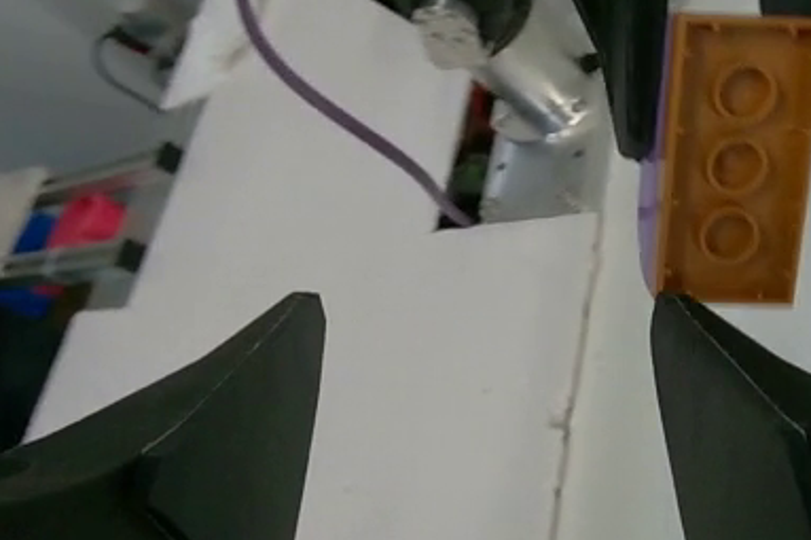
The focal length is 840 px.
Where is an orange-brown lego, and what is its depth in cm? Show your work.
Position in the image: (748, 77)
Endpoints: (723, 301), (753, 19)
Size in the image = √((753 − 723)² + (301 − 19)²) = 284 px
Real size ≈ 6.3 cm
Depth = focal length × real size / size in the image = 840 × 6.3 / 284 = 18.6 cm
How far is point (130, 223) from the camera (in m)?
0.837
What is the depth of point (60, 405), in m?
0.781
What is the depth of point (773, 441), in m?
0.087
